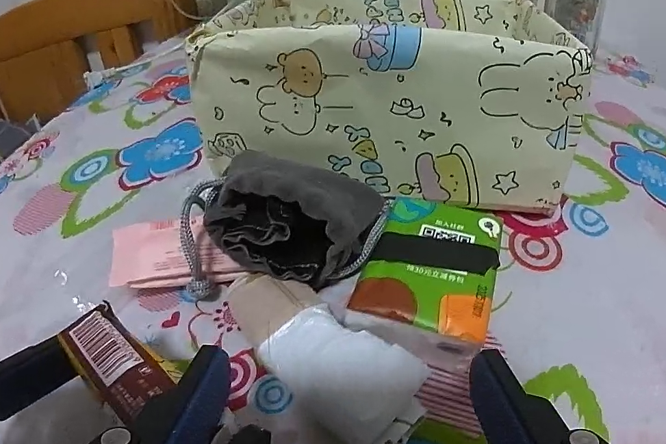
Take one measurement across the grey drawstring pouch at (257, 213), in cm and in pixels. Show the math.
Actual span ≈ 8.7 cm
Opposite edges: (187, 201), (377, 236)
Apparent span = √((377 − 187)² + (236 − 201)²) = 193 px
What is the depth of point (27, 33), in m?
0.644
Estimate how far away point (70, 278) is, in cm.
20.2
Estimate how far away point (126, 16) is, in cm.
60.7
